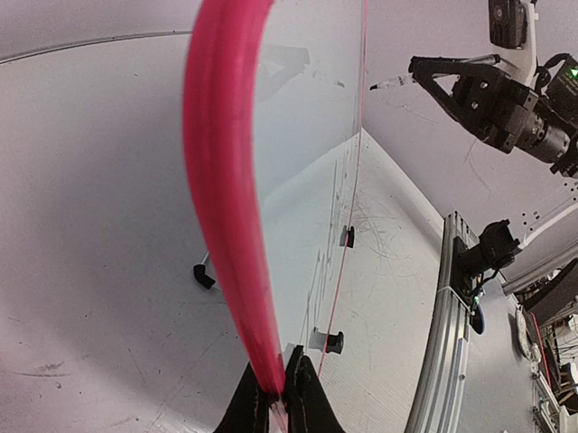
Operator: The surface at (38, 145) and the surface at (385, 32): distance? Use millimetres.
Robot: My estimate is 727 mm.
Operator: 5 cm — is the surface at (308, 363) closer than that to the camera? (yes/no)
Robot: no
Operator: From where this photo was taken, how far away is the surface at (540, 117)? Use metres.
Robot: I'd estimate 0.217 m.
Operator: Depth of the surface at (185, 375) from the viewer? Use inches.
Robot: It's roughly 8.8 in from the lens.
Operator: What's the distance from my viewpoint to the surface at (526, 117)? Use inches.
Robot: It's roughly 7.8 in from the lens.
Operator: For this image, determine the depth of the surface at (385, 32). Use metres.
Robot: Somewhere near 0.626 m.
